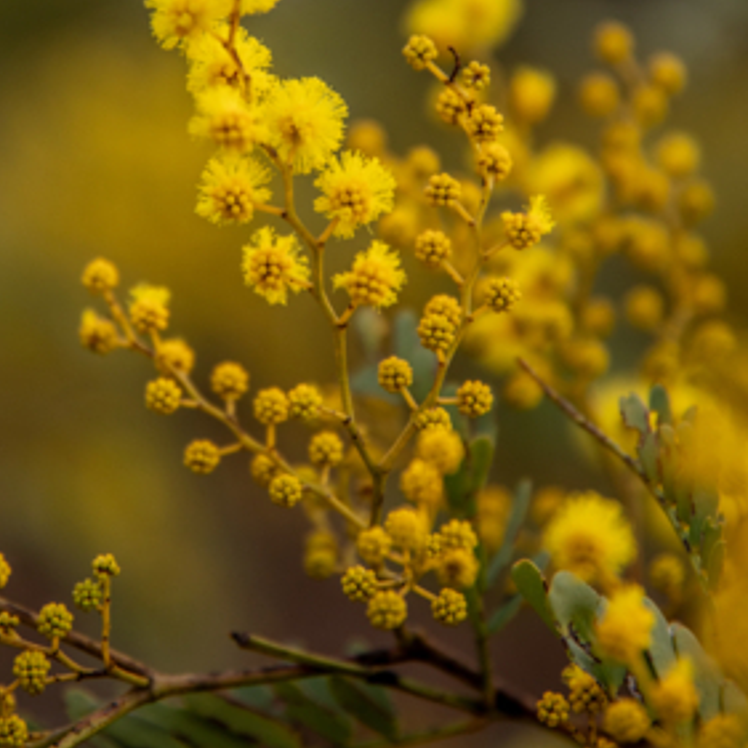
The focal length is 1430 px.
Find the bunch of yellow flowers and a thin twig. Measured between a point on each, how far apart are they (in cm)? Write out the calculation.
Bunch of yellow flowers: at (374, 280), depth ~ 15.1 cm
Thin twig: at (581, 419), depth ~ 15.8 cm
Offset in the image plane ~ 2.8 cm
Depth offset = 15.8 - 15.1 = 0.7 cm
Straight-line distance = sqrt(offset in the image plane**2 + depth offset**2) = sqrt(2.8**2 + 0.7**2) = 2.9 cm
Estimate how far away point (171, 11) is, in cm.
14.9
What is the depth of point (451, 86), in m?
0.157
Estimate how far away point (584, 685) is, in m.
0.141
